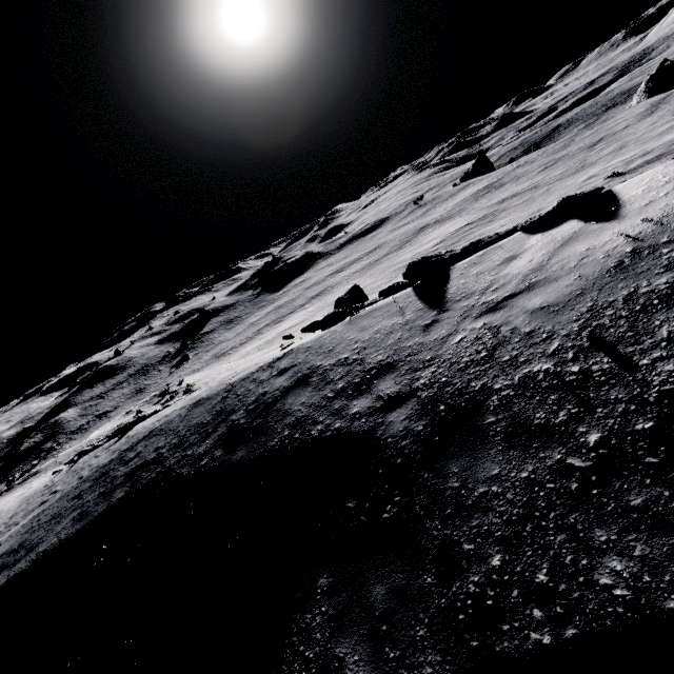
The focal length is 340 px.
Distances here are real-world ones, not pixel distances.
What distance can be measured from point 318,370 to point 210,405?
4.12 m

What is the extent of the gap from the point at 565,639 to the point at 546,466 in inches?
48.4

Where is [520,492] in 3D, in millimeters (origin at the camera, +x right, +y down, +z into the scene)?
(1663, 1405, 3049)

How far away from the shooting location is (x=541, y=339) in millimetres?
4191

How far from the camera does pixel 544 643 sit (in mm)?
2303

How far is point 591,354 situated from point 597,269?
1.59 metres

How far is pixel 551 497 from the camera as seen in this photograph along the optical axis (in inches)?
113

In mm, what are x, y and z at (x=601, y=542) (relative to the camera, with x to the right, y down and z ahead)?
(1926, 1498, 2451)

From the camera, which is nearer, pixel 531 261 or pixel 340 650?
pixel 340 650

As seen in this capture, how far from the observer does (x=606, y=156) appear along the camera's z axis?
4659cm

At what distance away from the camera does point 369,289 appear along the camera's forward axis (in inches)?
1838

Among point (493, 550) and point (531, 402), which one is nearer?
point (493, 550)

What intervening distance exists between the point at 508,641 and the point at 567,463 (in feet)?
4.72

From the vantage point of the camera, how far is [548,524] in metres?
2.74

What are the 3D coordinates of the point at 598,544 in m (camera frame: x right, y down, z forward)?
(1.91, 1.52, 2.46)

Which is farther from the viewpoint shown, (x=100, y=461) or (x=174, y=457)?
(x=100, y=461)

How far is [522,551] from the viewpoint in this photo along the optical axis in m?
2.74

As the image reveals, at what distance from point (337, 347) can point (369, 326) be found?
88 centimetres

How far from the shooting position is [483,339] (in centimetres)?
493

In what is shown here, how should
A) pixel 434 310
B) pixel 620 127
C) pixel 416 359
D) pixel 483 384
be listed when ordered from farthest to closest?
1. pixel 620 127
2. pixel 434 310
3. pixel 416 359
4. pixel 483 384

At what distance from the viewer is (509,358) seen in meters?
4.30

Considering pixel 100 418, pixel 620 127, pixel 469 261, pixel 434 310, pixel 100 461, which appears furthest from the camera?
pixel 100 418

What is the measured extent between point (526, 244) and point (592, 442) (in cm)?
524
